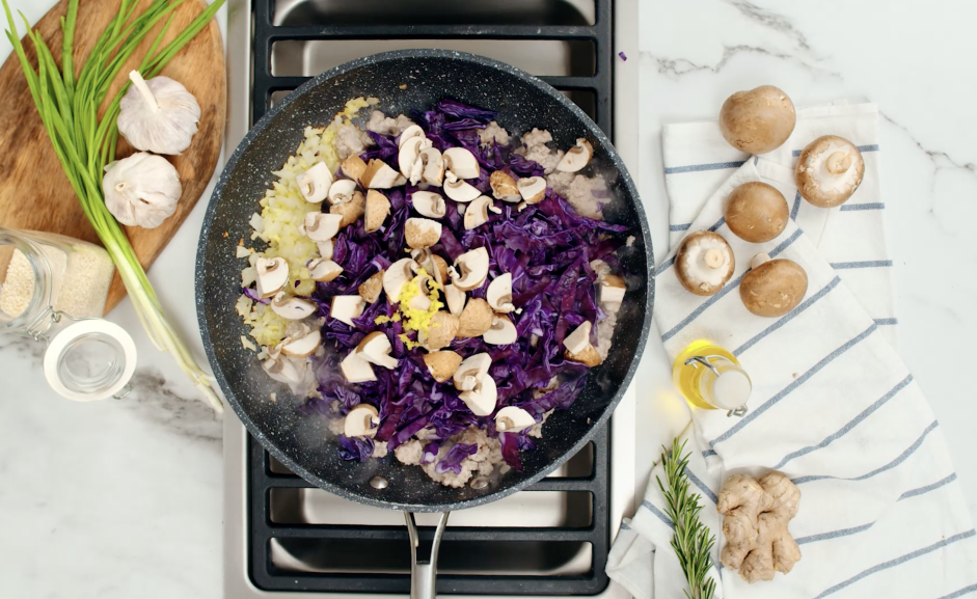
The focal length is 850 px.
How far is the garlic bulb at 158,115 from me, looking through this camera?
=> 57.8 cm.
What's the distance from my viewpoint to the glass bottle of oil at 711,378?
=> 57.8 cm, roughly.
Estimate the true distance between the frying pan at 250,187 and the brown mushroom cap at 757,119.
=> My estimate is 35.0 cm.
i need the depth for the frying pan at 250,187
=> Maybe 58.2 cm.
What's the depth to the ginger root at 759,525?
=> Around 60.4 cm.
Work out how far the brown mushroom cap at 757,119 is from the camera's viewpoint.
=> Roughly 58.4 cm from the viewpoint.
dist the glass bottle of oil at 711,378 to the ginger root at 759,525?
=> It comes to 11.7 cm.
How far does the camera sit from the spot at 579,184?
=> It's about 58.1 cm away.
